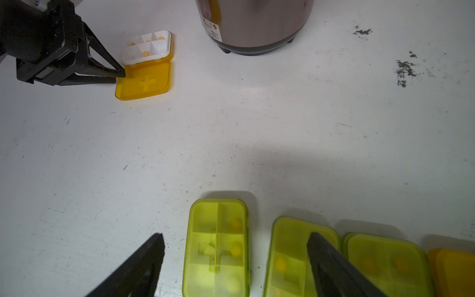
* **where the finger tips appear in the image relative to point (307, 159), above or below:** below
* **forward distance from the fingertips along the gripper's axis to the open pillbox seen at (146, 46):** 291 mm
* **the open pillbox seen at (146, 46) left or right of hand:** left
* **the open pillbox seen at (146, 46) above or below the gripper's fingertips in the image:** above
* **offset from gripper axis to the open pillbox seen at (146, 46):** left 170 mm, then up 105 mm
